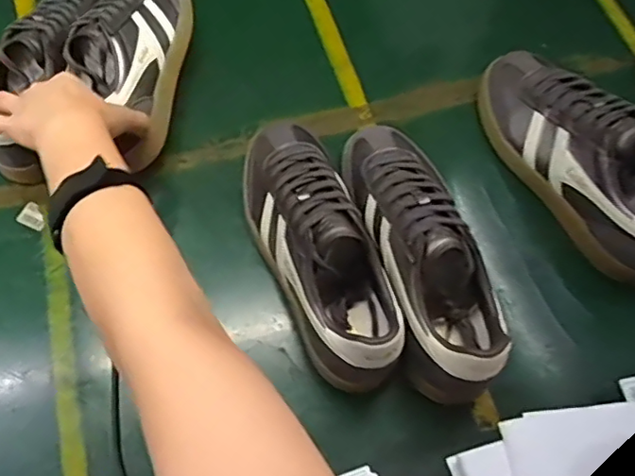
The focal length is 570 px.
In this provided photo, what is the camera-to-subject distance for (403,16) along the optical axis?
3.369ft

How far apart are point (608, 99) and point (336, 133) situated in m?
0.26

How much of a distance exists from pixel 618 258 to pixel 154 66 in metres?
0.48

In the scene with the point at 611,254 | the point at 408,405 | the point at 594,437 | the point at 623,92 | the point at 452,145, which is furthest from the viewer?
the point at 623,92

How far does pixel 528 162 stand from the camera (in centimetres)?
59.9

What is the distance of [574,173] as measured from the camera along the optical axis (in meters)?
0.56

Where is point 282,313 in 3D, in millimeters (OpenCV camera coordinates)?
(-34, 71, 534)

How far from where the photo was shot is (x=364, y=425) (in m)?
0.49

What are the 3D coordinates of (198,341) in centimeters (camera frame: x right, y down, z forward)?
(-6.1, 5.3, 28.3)

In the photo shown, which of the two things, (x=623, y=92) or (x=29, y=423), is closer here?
(x=29, y=423)

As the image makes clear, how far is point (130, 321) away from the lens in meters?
0.28

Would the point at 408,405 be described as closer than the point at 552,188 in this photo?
Yes

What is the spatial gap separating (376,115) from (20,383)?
1.490 feet

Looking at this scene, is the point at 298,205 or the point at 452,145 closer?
the point at 298,205

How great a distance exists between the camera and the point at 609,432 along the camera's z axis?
1.493 feet

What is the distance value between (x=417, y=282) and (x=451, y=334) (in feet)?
0.22

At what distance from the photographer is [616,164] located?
53.0cm

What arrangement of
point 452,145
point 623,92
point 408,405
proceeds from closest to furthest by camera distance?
1. point 408,405
2. point 452,145
3. point 623,92

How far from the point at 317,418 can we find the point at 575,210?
1.028 ft

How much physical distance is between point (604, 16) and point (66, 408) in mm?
759

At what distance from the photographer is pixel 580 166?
55.4 centimetres

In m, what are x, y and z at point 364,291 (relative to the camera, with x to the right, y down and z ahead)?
(0.041, 0.048, 0.513)

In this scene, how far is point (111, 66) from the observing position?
54.2 centimetres
